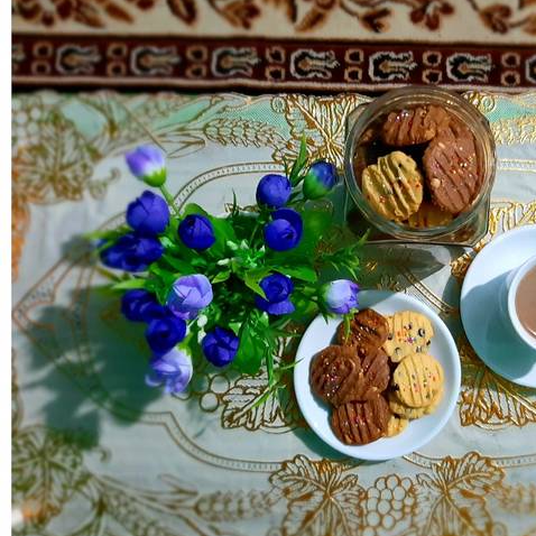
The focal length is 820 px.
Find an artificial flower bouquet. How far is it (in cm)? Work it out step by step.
Pixel: (229, 271)
Edge pixels: (121, 296), (361, 240)
Apparent span = sqrt((361 - 121)**2 + (296 - 240)**2) = 246 px
Actual span ~ 18.4 cm
Distance = focal length * actual span / apparent span = 820 * 18.4 / 246 = 61.3 cm
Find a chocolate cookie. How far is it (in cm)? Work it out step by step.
Pixel: (452, 168)
Edge pixels: (452, 123), (453, 213)
Apparent span = sqrt((453 - 452)**2 + (213 - 123)**2) = 90 px
Actual span ~ 6.9 cm
Distance = focal length * actual span / apparent span = 820 * 6.9 / 90 = 62.9 cm
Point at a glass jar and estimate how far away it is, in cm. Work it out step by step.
Pixel: (400, 230)
Edge pixels: (389, 91), (449, 243)
Apparent span = sqrt((449 - 389)**2 + (243 - 91)**2) = 163 px
Actual span ~ 13.0 cm
Distance = focal length * actual span / apparent span = 820 * 13.0 / 163 = 65.4 cm
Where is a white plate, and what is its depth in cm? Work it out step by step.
Pixel: (415, 427)
Edge pixels: (296, 394), (460, 369)
Apparent span = sqrt((460 - 296)**2 + (394 - 369)**2) = 166 px
Actual span ~ 13.9 cm
Distance = focal length * actual span / apparent span = 820 * 13.9 / 166 = 68.7 cm
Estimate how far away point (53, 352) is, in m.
0.74
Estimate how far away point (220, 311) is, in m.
0.63
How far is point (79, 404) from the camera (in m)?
0.73
